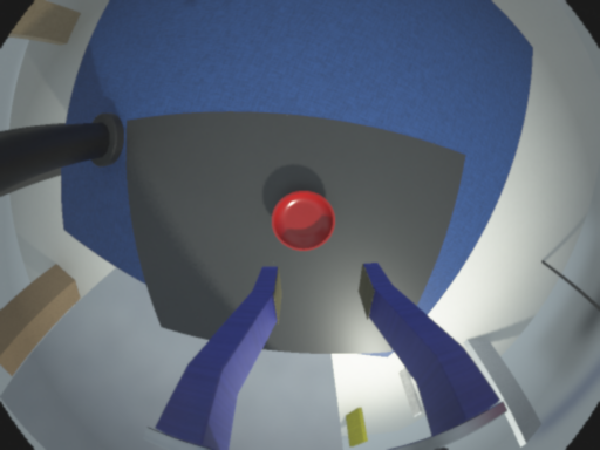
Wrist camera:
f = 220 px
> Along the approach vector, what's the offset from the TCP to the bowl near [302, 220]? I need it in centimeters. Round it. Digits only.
16
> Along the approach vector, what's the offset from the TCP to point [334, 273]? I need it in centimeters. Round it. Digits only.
16
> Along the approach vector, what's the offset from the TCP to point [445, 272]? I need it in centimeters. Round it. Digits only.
16
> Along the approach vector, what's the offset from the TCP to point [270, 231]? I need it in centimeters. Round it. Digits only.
16
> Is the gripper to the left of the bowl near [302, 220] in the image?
no
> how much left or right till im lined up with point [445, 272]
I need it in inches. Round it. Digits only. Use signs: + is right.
10
